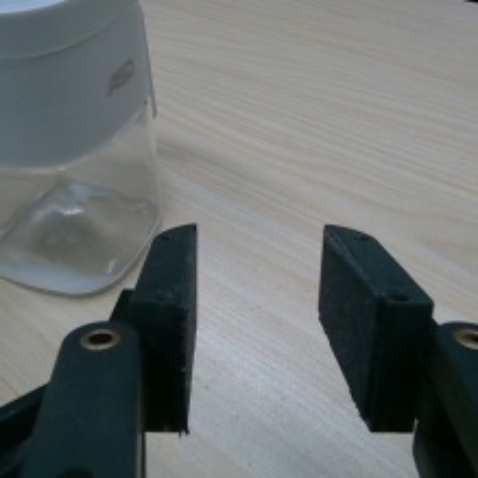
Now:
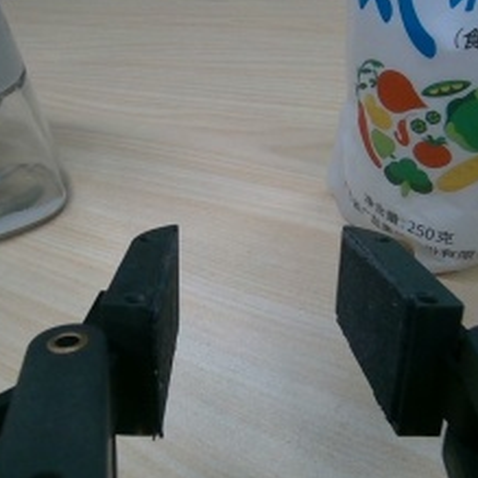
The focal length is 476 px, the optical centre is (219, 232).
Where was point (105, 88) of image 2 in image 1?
[224, 105]
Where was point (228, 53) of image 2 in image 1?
[364, 91]
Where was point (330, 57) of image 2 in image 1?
out of view
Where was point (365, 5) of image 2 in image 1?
out of view
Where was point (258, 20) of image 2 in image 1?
[396, 55]
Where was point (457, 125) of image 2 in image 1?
out of view
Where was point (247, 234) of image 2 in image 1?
hidden
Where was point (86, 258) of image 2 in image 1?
hidden
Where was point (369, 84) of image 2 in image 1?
out of view
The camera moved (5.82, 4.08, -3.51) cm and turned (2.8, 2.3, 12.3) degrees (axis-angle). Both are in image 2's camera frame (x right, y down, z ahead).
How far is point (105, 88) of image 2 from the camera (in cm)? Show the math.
In image 1: (224, 105)
Lens distortion: small
Without the rotation = (224, 105) rotated by (-2.8, -2.3, -12.3) degrees = (181, 133)
Parallax in x = 181 - 105 = 76 px
Pixels from centre = 181 - 219 = -38 px
Depth = (focal length · move right - pixels from centre · move ahead) / parallax = (476 · 5.82 - (-38) · (-3.51)) / 76 = (2770.32 - 133.38) / 76 = 2636.94 / 76 = 34.7 cm
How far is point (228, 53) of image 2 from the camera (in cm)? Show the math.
In image 1: (364, 91)
Lens distortion: small
Without the rotation = (364, 91) rotated by (-2.8, -2.3, -12.3) degrees = (312, 92)
Parallax in x = 312 - 228 = 84 px
Pixels from centre = 312 - 219 = 93 px
Depth = (focal length · move right - pixels from centre · move ahead) / parallax = (476 · 5.82 - 93 · (-3.51)) / 84 = (2770.32 - (-326.43)) / 84 = 3096.75 / 84 = 36.9 cm
